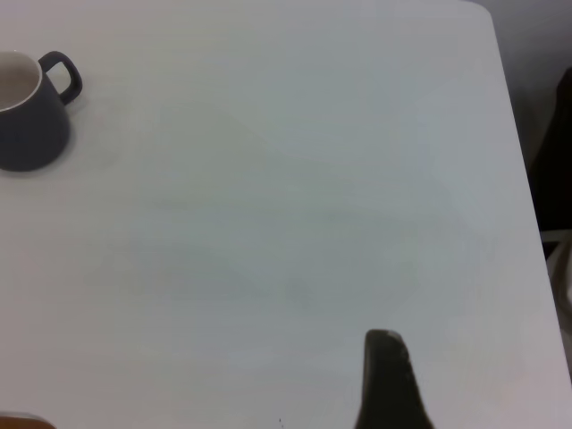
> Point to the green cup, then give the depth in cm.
No green cup in view.
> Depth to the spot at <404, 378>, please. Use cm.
10.3 cm.
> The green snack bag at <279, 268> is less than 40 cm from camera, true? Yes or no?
Not in frame.
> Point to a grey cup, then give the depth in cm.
<27, 121>, 48.8 cm
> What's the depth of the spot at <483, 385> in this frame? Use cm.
45.4 cm.
